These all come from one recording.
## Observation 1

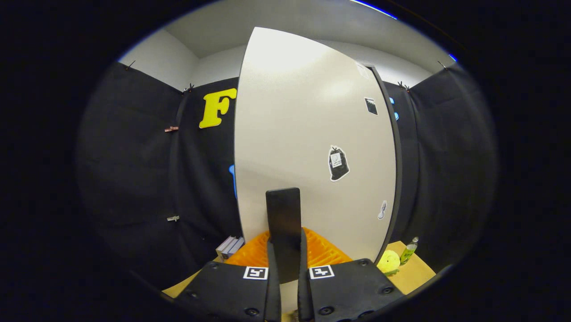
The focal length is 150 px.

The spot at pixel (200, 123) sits 779 mm from the camera.
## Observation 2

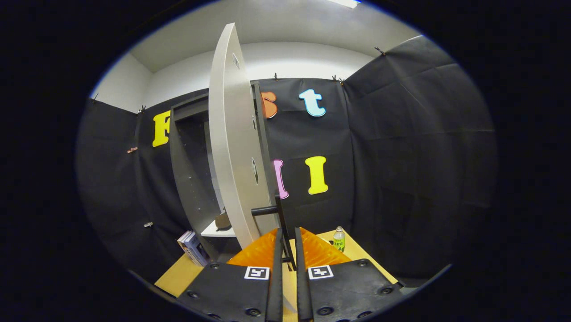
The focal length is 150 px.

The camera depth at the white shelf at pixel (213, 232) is 490 mm.
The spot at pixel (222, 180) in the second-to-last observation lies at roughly 770 mm from the camera.
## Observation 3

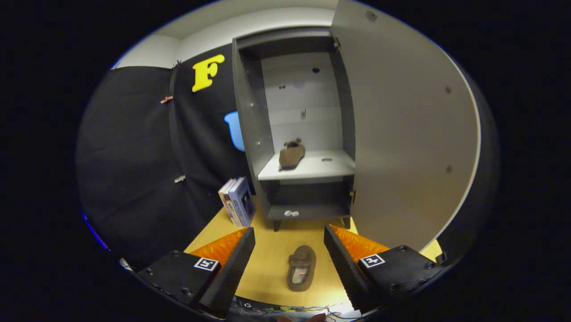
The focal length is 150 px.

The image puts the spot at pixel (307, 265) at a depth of 360 mm.
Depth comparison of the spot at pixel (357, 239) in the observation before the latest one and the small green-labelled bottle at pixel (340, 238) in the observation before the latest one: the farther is the spot at pixel (357, 239) in the observation before the latest one.
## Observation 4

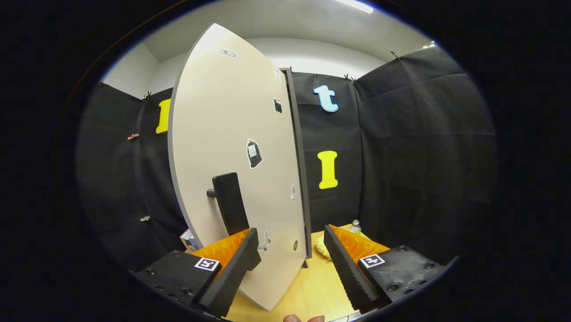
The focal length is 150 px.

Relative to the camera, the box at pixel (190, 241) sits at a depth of 445 mm.
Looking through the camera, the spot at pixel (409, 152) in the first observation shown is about 805 mm away.
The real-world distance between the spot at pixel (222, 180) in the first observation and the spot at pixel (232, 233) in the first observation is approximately 384 mm.
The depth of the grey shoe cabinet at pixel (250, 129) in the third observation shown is 453 mm.
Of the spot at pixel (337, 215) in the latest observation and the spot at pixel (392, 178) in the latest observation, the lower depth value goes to the spot at pixel (392, 178) in the latest observation.
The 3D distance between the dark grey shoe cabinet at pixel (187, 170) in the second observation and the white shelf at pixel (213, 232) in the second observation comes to 315 mm.
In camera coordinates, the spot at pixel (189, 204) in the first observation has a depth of 745 mm.
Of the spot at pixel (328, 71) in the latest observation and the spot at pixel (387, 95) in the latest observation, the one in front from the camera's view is the spot at pixel (387, 95) in the latest observation.
